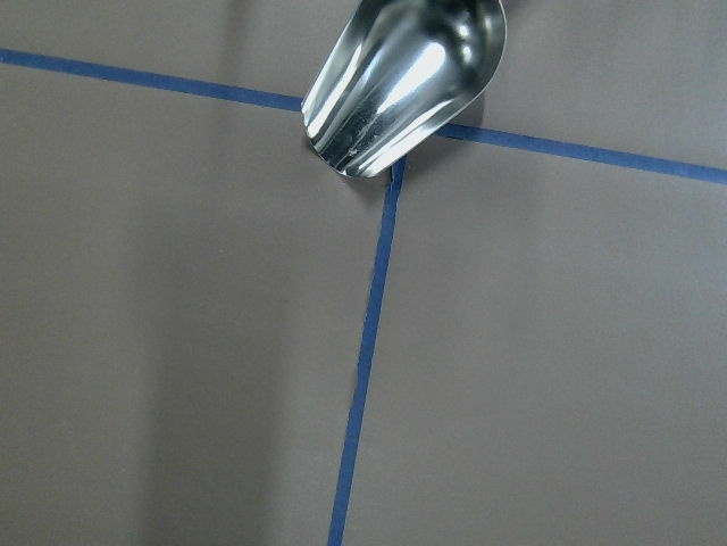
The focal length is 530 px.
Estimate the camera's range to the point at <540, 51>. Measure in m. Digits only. 0.373
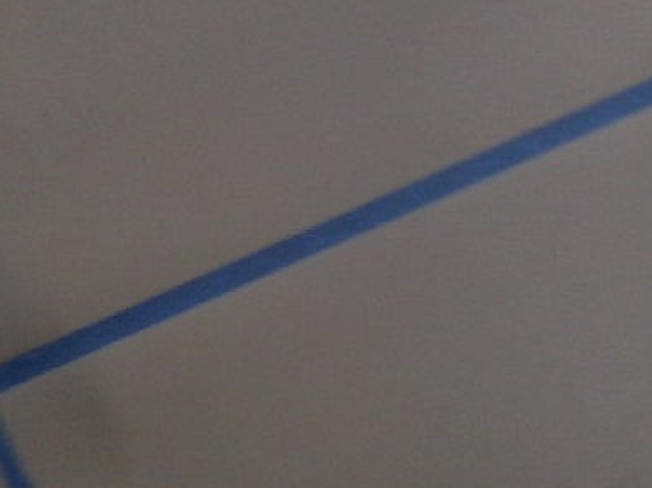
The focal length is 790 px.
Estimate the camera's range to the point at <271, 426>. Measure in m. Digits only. 0.298
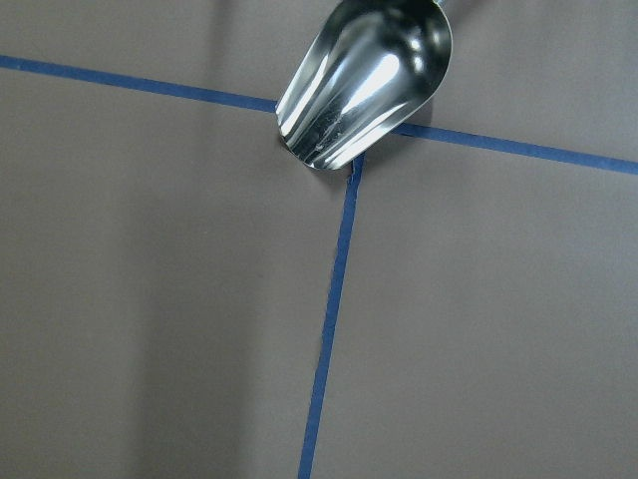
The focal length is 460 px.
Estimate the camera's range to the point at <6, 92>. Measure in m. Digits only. 0.376
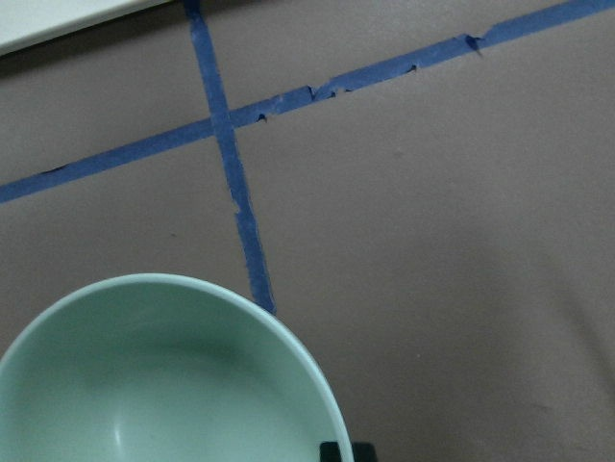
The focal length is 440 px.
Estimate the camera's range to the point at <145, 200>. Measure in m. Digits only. 0.224
